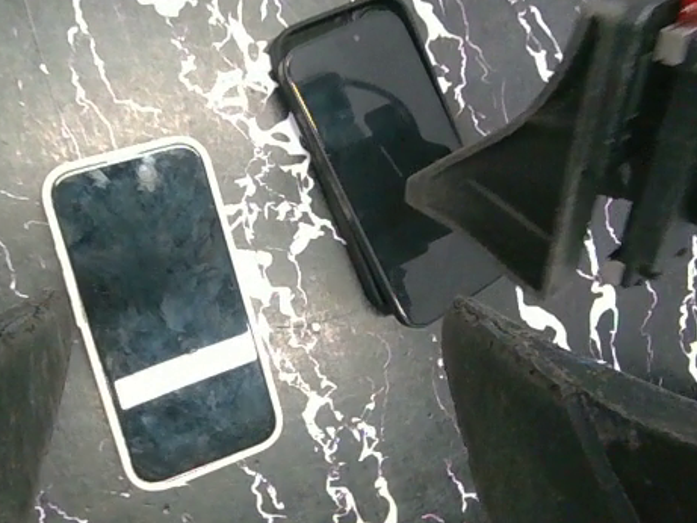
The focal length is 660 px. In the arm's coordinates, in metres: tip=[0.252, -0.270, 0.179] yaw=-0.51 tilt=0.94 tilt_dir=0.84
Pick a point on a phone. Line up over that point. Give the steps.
Phone: pixel (161, 309)
Going straight down, the gripper lands at: (160, 279)
Gap right in the image ≈ 0.001 m
Gap up in the image ≈ -0.014 m
Image right, in the arm's axes = (cos(yaw), sin(yaw)) = (cos(-0.51), sin(-0.51)) = (0.873, -0.488)
Image up, in the arm's axes = (-sin(yaw), cos(yaw)) = (0.488, 0.873)
Move = gap right * image right + gap up * image up = 0.001 * (0.873, -0.488) + (-0.014) * (0.488, 0.873) = (-0.006, -0.013) m
New position = tip + move = (0.252, -0.270) + (-0.006, -0.013) = (0.246, -0.283) m
Length of the move = sqrt((-0.006)^2 + (-0.013)^2) = 0.014 m
Lined up before the move (within 0.02 m)? 0.014 < 0.02, so yes
